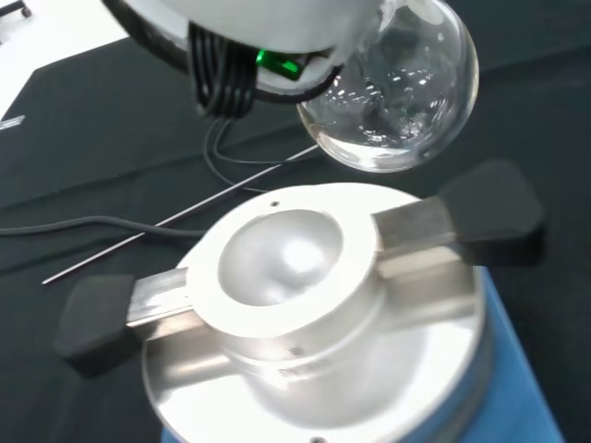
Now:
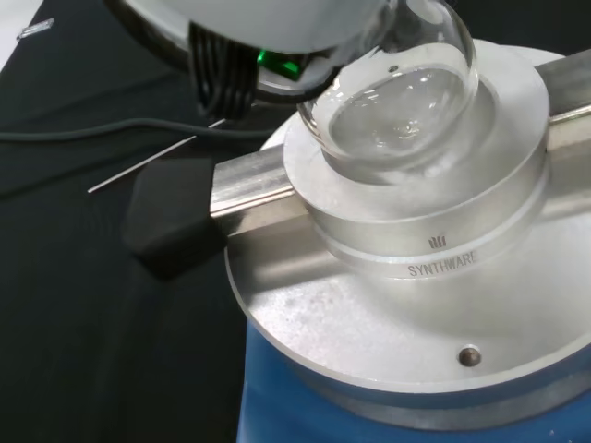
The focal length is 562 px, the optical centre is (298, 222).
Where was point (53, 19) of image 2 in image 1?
[23, 116]
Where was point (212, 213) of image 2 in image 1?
[129, 323]
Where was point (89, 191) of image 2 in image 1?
[43, 282]
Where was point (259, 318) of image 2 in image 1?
[164, 411]
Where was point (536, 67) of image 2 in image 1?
[372, 215]
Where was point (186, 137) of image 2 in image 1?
[137, 234]
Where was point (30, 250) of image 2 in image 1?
out of view
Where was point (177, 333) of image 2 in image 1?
[113, 419]
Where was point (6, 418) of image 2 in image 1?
out of view
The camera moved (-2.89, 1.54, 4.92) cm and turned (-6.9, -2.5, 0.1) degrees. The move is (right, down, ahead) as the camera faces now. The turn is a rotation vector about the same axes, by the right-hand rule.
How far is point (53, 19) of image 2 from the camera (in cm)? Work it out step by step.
In image 1: (23, 116)
Lens distortion: small
With the camera's turn undone = (23, 116) rotated by (6.9, 2.5, -0.1) degrees = (45, 47)
Disparity in y = 47 - 19 = 28 px
Pixels from centre = 47 - 222 = -175 px
Depth = (focal length * move down - pixels from centre * move ahead) / disparity = (562 * 1.54 - (-175) * 4.92) / 28 = (865.48 - (-861)) / 28 = 1726.48 / 28 = 61.7 cm
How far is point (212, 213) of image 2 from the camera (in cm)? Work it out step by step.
In image 1: (129, 323)
Lens distortion: small
With the camera's turn undone = (129, 323) rotated by (6.9, 2.5, -0.1) degrees = (158, 254)
Disparity in x = 158 - 212 = -54 px
Pixels from centre = 158 - 298 = -140 px
Depth = (focal length * move right - pixels from centre * move ahead) / disparity = (562 * (-2.89) - (-140) * 4.92) / (-54) = (-1624.18 - (-688.8)) / (-54) = -935.38 / (-54) = 17.3 cm
